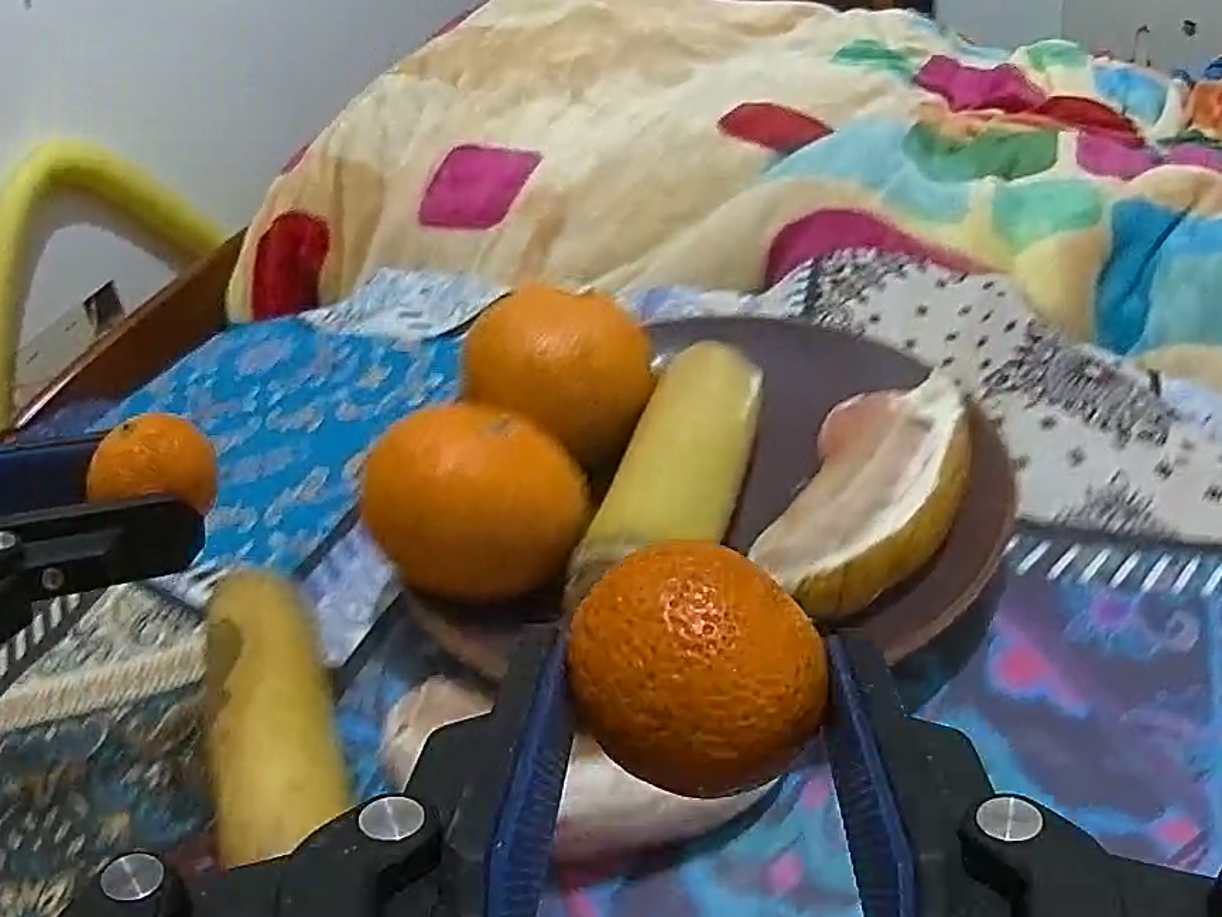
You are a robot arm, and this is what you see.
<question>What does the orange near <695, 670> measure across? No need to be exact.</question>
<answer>35 mm</answer>
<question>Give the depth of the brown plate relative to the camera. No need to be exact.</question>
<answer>334 mm</answer>
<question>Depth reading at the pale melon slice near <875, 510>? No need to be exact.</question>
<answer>236 mm</answer>
